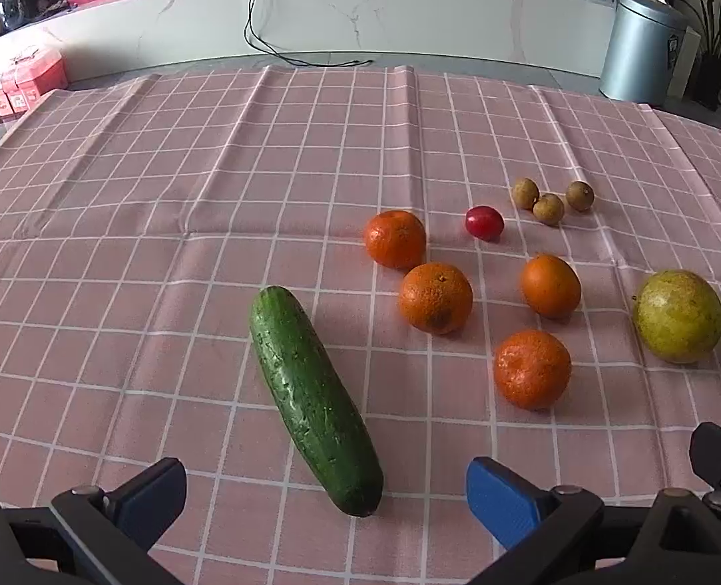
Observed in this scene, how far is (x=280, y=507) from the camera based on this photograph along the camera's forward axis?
25.0 centimetres

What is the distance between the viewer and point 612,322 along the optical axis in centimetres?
33.5

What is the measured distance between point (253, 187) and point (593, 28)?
1690 mm

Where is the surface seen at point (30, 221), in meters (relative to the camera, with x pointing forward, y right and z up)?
(0.417, -0.328, 0.081)

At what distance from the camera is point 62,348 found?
31.7cm

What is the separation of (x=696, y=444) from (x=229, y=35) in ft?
6.068

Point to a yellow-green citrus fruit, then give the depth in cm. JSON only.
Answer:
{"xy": [677, 315], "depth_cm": 27.9}

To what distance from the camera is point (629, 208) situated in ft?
1.413

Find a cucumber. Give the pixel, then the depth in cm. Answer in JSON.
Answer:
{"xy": [315, 398], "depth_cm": 25.5}

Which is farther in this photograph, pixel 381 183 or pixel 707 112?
pixel 707 112

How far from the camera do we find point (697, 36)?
1.408m

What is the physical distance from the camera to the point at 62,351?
31.5 centimetres

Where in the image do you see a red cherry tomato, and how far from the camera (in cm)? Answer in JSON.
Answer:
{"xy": [484, 223], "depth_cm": 37.6}

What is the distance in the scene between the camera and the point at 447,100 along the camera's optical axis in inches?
21.73

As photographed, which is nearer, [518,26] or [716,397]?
[716,397]

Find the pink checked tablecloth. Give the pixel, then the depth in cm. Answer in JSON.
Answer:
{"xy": [89, 248], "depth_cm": 38.5}

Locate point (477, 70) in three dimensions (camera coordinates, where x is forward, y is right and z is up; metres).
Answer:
(1.589, 0.415, 0.785)

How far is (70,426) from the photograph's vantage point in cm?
27.7

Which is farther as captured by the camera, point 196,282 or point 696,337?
point 196,282

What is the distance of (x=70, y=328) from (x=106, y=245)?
0.288 feet

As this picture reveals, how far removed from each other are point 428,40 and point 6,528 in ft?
6.049
